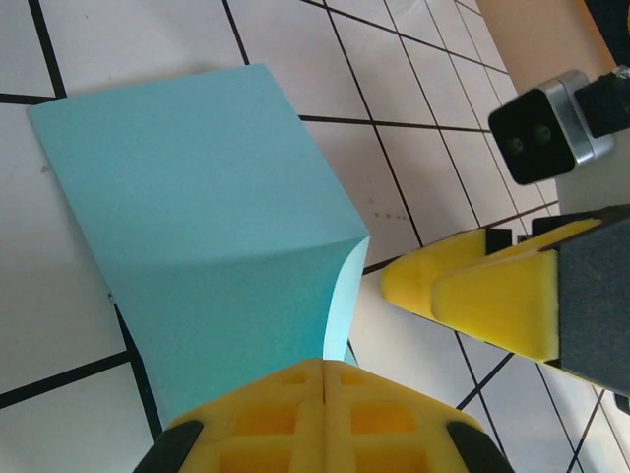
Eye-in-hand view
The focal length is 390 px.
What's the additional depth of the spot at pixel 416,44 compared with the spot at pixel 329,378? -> 307 mm
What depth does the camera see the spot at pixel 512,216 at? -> 400 mm
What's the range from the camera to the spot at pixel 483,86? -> 479 mm
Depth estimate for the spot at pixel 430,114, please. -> 354 mm
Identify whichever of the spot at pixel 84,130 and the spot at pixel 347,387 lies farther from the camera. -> the spot at pixel 84,130
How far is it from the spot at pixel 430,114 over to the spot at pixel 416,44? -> 87 mm
